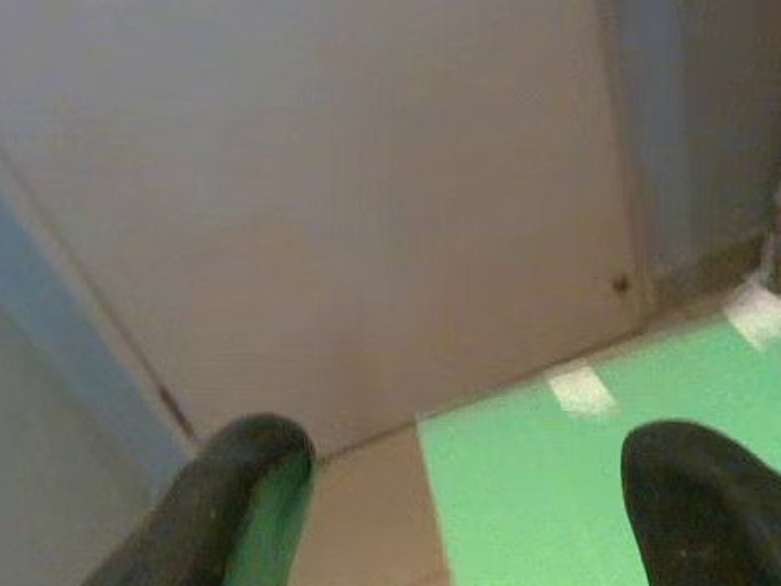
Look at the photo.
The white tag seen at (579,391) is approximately 3.4 centimetres in width.
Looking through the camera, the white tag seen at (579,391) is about 48.8 centimetres away.
